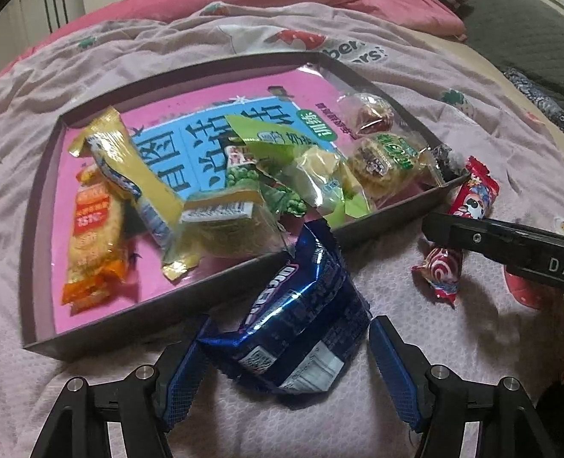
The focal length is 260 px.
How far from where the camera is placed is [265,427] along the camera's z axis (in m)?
0.095

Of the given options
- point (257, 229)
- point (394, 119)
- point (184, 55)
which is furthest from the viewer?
point (184, 55)

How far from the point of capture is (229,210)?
0.334 feet

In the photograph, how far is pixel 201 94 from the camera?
23.4 cm

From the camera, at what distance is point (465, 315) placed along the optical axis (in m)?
0.128

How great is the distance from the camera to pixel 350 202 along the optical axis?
137mm

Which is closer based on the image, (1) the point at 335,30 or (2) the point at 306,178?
(2) the point at 306,178

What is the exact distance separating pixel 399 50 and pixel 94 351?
55.3cm

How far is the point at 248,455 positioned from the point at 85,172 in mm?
187

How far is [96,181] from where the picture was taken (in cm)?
13.2

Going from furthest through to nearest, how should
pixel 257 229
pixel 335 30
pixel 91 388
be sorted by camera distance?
pixel 335 30
pixel 257 229
pixel 91 388

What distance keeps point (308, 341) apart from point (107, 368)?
104mm

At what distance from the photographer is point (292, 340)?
0.292ft

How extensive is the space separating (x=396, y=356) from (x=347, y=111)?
0.630ft

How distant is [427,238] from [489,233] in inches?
1.82

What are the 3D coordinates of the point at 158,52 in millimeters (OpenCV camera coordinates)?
(-183, -264, 294)

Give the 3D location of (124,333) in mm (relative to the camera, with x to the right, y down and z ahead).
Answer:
(-74, 47, 100)

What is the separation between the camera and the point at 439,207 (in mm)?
170

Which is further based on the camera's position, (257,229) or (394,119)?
(394,119)

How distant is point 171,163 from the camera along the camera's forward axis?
0.176 metres

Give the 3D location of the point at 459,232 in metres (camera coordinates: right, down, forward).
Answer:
(0.099, 0.000, 0.124)

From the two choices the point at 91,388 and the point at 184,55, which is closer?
the point at 91,388

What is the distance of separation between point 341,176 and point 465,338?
0.122 metres
